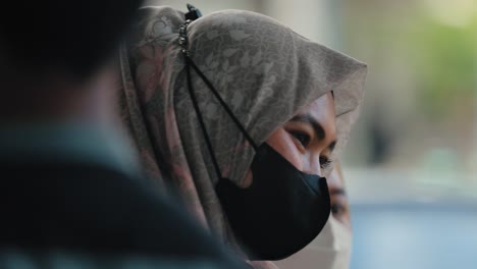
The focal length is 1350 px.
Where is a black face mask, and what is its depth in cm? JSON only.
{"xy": [268, 195], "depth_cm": 134.9}
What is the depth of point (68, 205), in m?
0.880
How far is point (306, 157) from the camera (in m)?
1.382
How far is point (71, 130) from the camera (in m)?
0.885
